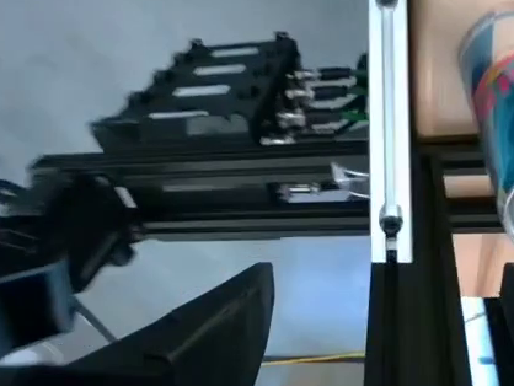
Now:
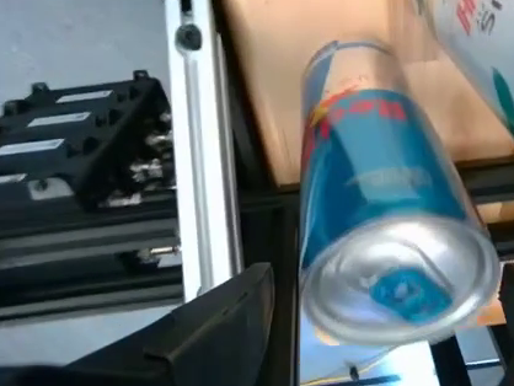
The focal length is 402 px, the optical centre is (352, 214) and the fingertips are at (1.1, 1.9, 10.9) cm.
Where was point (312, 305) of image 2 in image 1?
[508, 220]
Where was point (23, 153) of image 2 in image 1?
[200, 94]
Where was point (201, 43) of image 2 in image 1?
[397, 1]
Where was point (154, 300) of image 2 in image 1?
[287, 230]
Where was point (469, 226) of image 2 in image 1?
out of view
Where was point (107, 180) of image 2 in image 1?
[262, 123]
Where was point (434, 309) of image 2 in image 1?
out of view
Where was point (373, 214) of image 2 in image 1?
out of view
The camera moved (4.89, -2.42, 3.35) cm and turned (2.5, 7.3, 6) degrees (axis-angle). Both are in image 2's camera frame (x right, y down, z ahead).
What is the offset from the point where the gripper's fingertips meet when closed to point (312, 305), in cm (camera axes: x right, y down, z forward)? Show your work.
In image 1: (508, 220)
Lens distortion: small
Corrected for the turn = (508, 220) rotated by (-2.5, -7.3, -6) degrees = (452, 224)
Disparity in x = 452 - 312 = 140 px
Pixels from centre = 452 - 352 = 100 px
Depth = (focal length * move right - pixels from centre * move ahead) / disparity = (402 * 4.89 - 100 * 3.35) / 140 = (1965.78 - 335) / 140 = 1630.78 / 140 = 11.6 cm
Right of the camera = (x - centre x) * depth / focal length = (312 - 352) * 11.6 / 402 = -1.2 cm
Down from the camera = (y - centre y) * depth / focal length = (305 - 214) * 11.6 / 402 = 2.6 cm
Offset = (right, down, depth) - fingertips = (-1.2, 2.6, 11.6) - (1.1, 1.9, 10.9) = (-2.3, 0.7, 0.7) cm
Between the fingers? maybe
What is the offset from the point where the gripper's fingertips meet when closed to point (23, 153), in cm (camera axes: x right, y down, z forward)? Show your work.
In image 1: (200, 94)
Lens distortion: small
Corrected for the turn = (200, 94) rotated by (-2.5, -7.3, -6) degrees = (129, 126)
Disparity in x = 129 - 23 = 106 px
Pixels from centre = 129 - 352 = -223 px
Depth = (focal length * move right - pixels from centre * move ahead) / disparity = (402 * 4.89 - (-223) * 3.35) / 106 = (1965.78 - (-747.05)) / 106 = 2712.83 / 106 = 25.6 cm
Right of the camera: about -21.2 cm
Down from the camera: about -4.0 cm
Offset = (right, down, depth) - fingertips = (-21.2, -4.0, 25.6) - (1.1, 1.9, 10.9) = (-22.3, -5.9, 14.7) cm
Between the fingers? no
